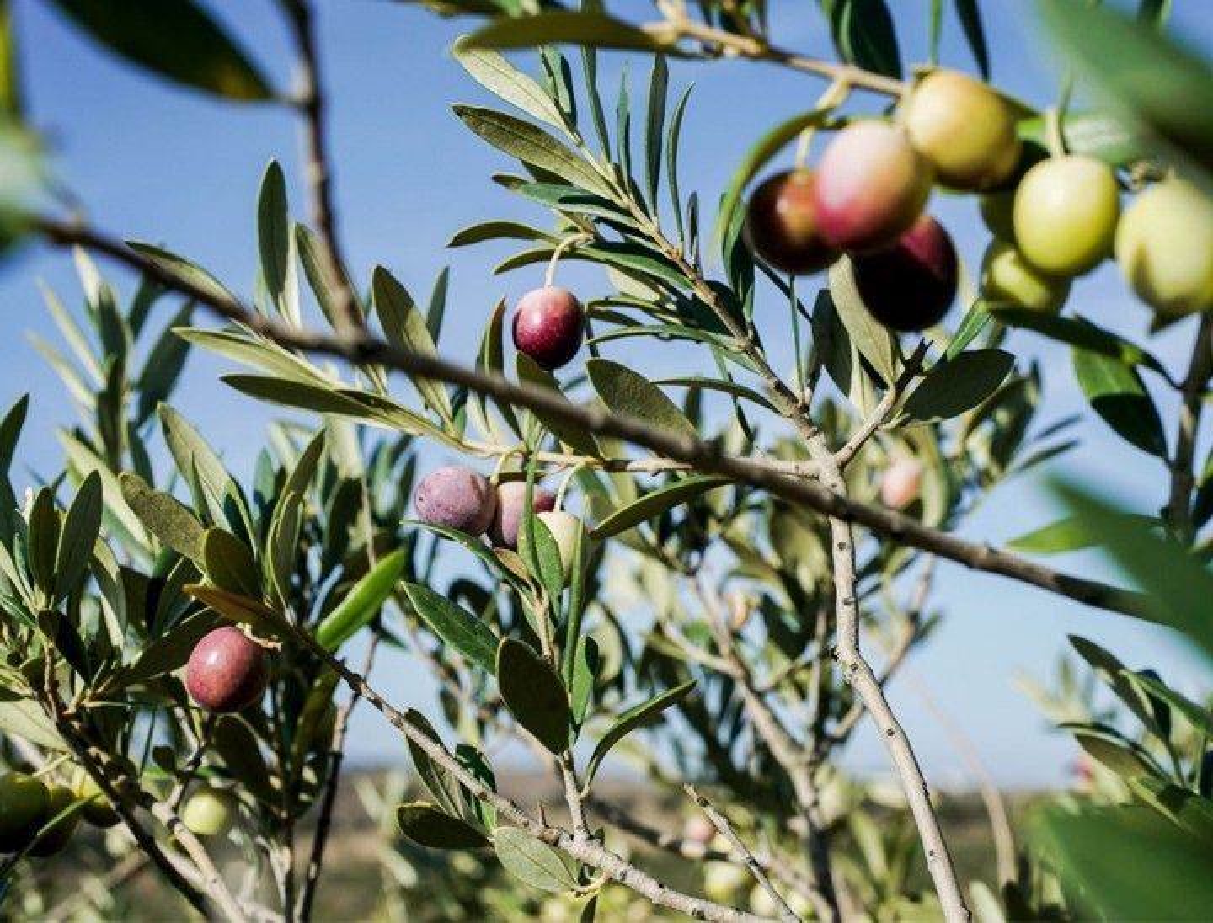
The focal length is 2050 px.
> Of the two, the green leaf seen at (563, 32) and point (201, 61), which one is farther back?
the green leaf seen at (563, 32)
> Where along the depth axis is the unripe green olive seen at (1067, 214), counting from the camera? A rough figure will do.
366 mm
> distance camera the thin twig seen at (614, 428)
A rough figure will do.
320 mm
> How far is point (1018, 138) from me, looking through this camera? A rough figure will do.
379 mm
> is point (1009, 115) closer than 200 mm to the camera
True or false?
false
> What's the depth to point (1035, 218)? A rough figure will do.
370 mm
